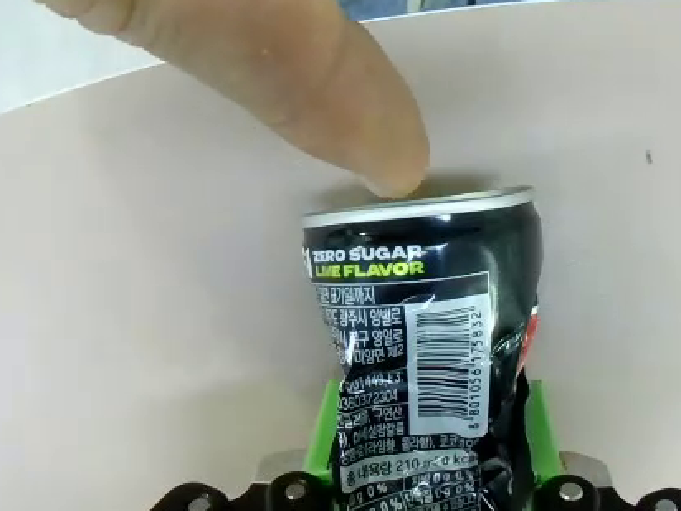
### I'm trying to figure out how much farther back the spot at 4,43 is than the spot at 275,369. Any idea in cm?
Approx. 90.1 cm

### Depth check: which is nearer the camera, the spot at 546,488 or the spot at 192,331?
The spot at 546,488

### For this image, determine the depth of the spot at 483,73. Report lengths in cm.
Approx. 14.5 cm

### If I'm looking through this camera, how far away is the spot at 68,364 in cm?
Approx. 16.2 cm

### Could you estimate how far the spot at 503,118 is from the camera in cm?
Approx. 14.6 cm

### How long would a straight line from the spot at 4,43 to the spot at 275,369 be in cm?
Approx. 122.6 cm

